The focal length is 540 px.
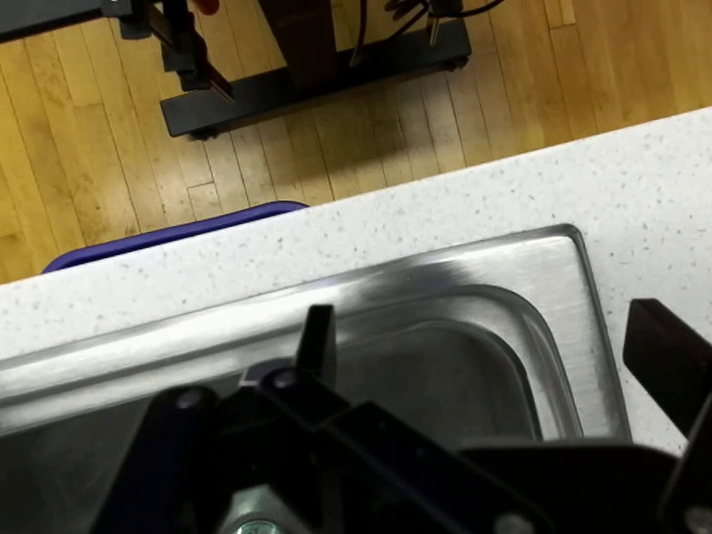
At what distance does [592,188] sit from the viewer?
29.4 cm

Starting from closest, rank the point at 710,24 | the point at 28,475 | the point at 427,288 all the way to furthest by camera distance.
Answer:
1. the point at 427,288
2. the point at 28,475
3. the point at 710,24

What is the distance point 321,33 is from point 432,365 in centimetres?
59.7

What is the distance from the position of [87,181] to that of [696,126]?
3.728ft

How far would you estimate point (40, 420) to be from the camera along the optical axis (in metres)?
0.315

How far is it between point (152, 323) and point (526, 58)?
3.449 ft

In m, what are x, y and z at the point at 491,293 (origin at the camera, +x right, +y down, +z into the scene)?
(0.075, 0.015, 0.297)

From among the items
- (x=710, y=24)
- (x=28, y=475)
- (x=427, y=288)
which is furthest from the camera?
(x=710, y=24)

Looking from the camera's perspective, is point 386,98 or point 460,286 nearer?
point 460,286

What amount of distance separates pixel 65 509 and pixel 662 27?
130.5cm

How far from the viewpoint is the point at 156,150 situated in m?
1.138

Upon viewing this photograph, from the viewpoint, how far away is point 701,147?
292 mm

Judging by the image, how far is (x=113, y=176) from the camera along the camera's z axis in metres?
1.144

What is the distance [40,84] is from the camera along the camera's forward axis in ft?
3.685

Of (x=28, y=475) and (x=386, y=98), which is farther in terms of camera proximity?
(x=386, y=98)

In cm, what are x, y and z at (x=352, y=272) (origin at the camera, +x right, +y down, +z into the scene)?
(-0.2, 0.3, 29.9)

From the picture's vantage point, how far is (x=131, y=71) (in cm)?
111.9

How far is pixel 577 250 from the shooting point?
29.5 centimetres

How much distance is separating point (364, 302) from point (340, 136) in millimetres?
889

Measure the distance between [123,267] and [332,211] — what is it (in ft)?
0.386

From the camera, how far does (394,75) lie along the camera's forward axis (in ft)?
3.452

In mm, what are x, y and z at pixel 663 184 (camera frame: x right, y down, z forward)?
(171, -46, 294)

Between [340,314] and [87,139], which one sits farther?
[87,139]
